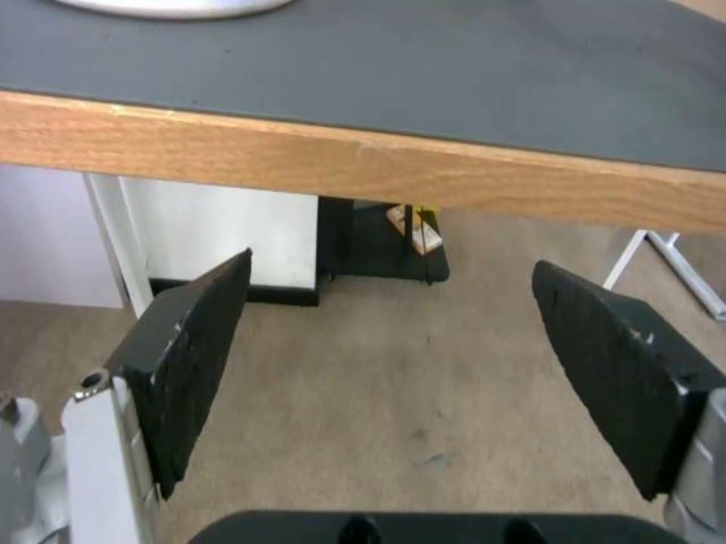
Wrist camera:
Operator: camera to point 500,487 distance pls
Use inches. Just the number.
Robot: 33.4
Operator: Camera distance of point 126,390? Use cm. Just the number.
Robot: 7.6
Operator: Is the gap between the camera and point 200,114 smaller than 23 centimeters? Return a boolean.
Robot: True
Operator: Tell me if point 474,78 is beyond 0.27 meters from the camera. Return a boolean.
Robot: False
